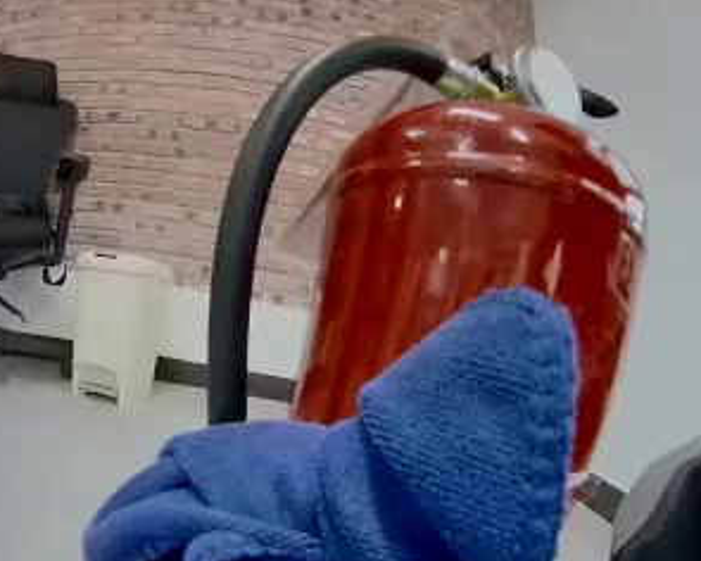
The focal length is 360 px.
the blue cloth at (440, 457) depth from viewpoint (metres):
0.073
shallower of the surface at (205, 127) and the surface at (255, 410):
surface at (255, 410)
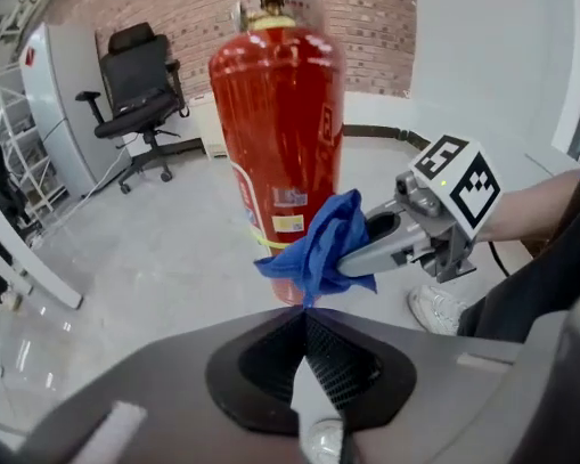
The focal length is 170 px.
the shoe at (440, 306) depth from viewpoint (metres):
0.276
shallower of the surface at (243, 310) and the surface at (222, 205):
surface at (243, 310)
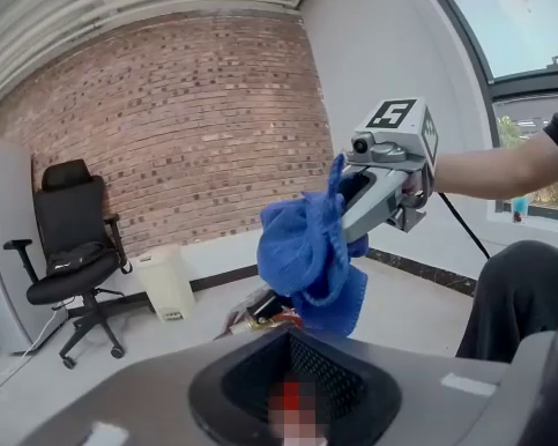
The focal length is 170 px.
the surface at (297, 148) depth from viewpoint (metres):
1.389
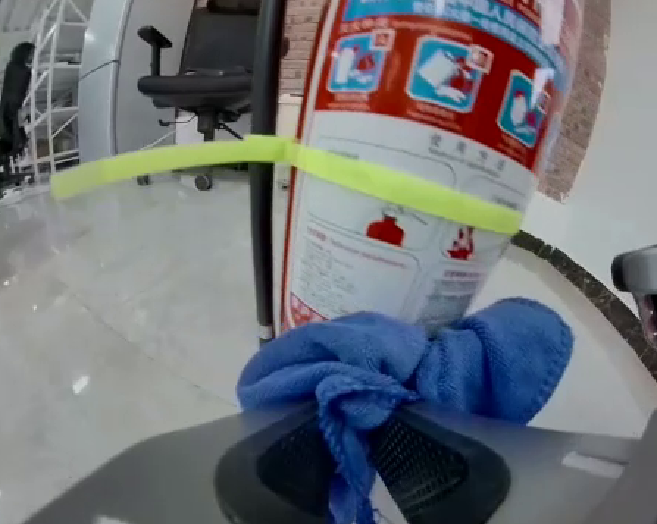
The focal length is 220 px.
the blue cloth at (421, 363) depth from viewpoint (metres):
0.083
